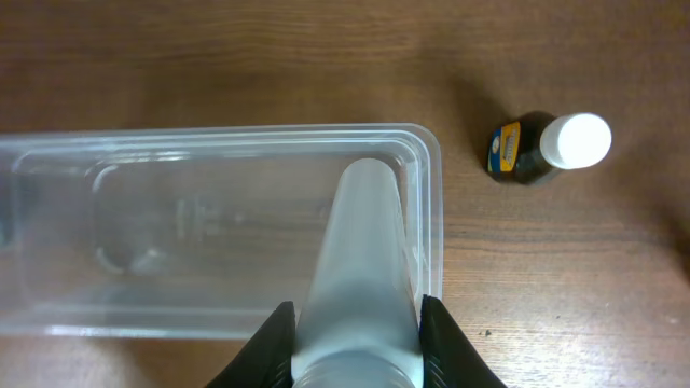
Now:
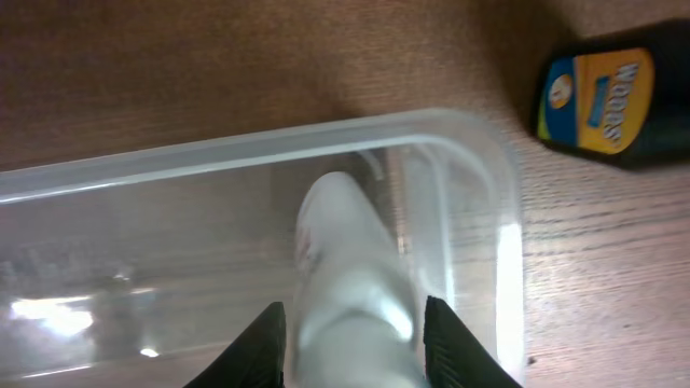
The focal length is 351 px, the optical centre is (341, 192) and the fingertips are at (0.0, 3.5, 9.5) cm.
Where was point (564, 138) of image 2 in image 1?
[496, 168]
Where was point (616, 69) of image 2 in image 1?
[511, 131]
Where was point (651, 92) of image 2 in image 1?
[519, 140]
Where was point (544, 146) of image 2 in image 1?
[491, 177]
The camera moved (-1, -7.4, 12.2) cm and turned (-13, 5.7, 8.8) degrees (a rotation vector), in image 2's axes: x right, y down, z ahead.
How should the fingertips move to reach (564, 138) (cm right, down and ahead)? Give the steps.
In image 1: (496, 168)
Lens distortion: small
Without the rotation = (496, 168) rotated by (13, -5.7, -8.8) degrees = (451, 67)
Disparity in x = 451 - 564 = -113 px
Pixels from centre = 451 - 341 = 110 px
Depth = (focal length × move right - pixels from centre × move ahead) / disparity = (351 × (-1) - 110 × 12.2) / (-113) = (-351 - 1342) / (-113) = -1693 / (-113) = 15.0 cm
Right of the camera = (x - centre x) × depth / focal length = (564 - 341) × 15.0 / 351 = 9.5 cm
Down from the camera = (y - centre y) × depth / focal length = (138 - 192) × 15.0 / 351 = -2.3 cm
From the fingertips = (right, down, depth) - fingertips = (9.5, -2.3, 15.0) - (0.0, 3.5, 9.5) = (9.5, -5.8, 5.5) cm
Between the fingers? no
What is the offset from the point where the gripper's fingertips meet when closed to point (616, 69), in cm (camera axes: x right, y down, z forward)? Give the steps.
In image 1: (511, 131)
Lens distortion: small
Without the rotation = (511, 131) rotated by (13, -5.7, -8.8) degrees = (463, 24)
Disparity in x = 463 - 616 = -153 px
Pixels from centre = 463 - 341 = 122 px
Depth = (focal length × move right - pixels from centre × move ahead) / disparity = (351 × (-1) - 122 × 12.2) / (-153) = (-351 - 1488.4) / (-153) = -1839.4 / (-153) = 12.0 cm
Right of the camera = (x - centre x) × depth / focal length = (616 - 341) × 12.0 / 351 = 9.4 cm
Down from the camera = (y - centre y) × depth / focal length = (69 - 192) × 12.0 / 351 = -4.2 cm
From the fingertips = (right, down, depth) - fingertips = (9.4, -4.2, 12.0) - (0.0, 3.5, 9.5) = (9.4, -7.7, 2.5) cm
Between the fingers? no
